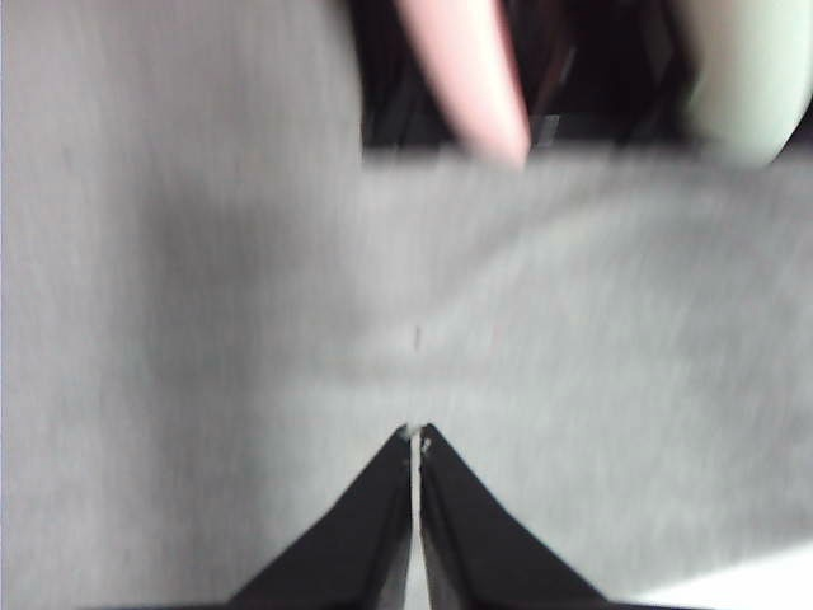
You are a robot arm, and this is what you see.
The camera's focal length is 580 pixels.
**How far is the green plate at column 750, row 76 laterally from where the fingertips are? No need to be exact. Say it as you would aloud.**
Fourteen centimetres right.

**How much should the claw move across and up or down to aim at the pink plate at column 464, row 70? No need to be exact. Say it as you would aloud.**
Two centimetres right, eight centimetres up.

**how far is the pink plate at column 464, row 70 in front of gripper along the direction its pointing
No need to be exact. Say it as you would aloud.**
Twelve centimetres.

**Still short of the green plate at column 750, row 76 after the jaws advance 30 centimetres straight ahead?**
No.

